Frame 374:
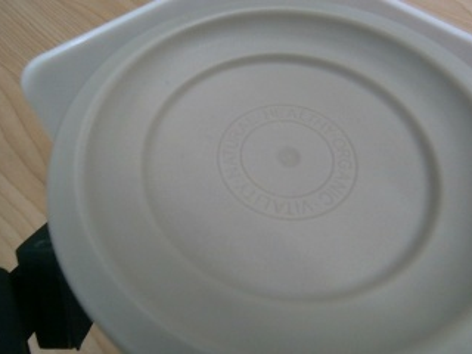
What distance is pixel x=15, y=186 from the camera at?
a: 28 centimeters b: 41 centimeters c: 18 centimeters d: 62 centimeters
c
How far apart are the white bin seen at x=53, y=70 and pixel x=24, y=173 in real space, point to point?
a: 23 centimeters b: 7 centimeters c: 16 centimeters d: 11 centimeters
d
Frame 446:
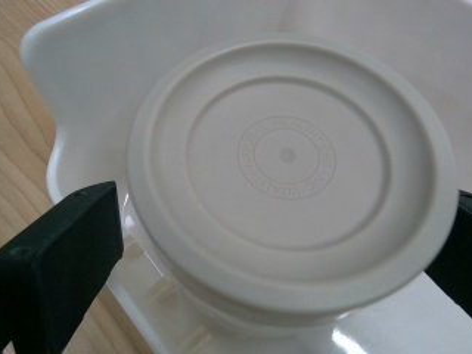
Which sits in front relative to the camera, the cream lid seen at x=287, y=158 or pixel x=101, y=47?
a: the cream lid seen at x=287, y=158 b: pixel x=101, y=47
a
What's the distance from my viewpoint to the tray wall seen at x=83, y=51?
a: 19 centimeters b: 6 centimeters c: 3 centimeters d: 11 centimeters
d
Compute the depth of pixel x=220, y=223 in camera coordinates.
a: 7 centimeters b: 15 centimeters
a
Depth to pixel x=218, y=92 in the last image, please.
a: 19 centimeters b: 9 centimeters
b
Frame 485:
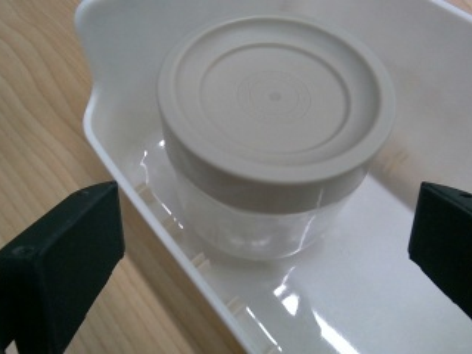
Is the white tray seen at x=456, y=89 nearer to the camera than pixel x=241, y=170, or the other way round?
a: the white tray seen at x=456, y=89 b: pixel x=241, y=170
b
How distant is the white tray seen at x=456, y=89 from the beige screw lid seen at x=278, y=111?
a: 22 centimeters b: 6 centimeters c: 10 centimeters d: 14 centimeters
c
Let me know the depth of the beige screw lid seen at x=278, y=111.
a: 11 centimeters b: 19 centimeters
a
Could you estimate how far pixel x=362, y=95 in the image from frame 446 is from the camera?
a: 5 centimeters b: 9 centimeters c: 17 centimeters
b
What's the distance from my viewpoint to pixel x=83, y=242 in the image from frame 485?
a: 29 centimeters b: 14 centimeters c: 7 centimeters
c
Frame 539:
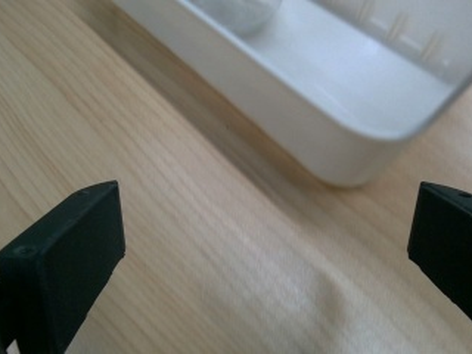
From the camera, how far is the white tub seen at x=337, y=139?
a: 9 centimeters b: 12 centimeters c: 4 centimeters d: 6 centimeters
b
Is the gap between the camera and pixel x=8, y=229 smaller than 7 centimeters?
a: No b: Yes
a
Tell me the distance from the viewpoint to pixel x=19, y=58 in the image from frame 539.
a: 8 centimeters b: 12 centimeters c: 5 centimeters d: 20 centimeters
d
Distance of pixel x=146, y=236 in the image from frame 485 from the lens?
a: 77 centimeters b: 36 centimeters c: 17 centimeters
c
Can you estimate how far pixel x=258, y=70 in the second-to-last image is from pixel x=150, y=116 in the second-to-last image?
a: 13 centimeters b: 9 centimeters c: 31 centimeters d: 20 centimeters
b
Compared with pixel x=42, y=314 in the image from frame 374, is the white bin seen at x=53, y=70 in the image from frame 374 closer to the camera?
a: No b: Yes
a
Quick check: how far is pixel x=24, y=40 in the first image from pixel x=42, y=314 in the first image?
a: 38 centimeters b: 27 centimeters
b
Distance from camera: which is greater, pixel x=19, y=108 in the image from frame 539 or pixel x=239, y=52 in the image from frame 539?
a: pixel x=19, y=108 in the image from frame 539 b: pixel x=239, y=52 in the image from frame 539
a
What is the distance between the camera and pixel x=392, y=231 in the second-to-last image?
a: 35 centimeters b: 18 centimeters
b
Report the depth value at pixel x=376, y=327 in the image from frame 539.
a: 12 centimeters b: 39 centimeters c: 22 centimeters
a
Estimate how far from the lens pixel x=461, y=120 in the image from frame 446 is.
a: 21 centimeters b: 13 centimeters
b
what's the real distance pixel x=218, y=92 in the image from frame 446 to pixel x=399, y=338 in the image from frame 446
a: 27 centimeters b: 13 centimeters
b
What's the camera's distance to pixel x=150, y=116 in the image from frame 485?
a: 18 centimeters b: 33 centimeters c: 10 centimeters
a
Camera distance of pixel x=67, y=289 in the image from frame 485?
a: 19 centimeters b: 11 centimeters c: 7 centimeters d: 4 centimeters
c
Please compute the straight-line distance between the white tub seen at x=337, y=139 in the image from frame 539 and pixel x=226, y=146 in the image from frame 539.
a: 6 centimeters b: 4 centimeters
a
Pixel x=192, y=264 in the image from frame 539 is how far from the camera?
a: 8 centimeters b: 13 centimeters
b
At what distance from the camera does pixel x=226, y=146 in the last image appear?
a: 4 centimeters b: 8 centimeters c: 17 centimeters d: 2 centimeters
c
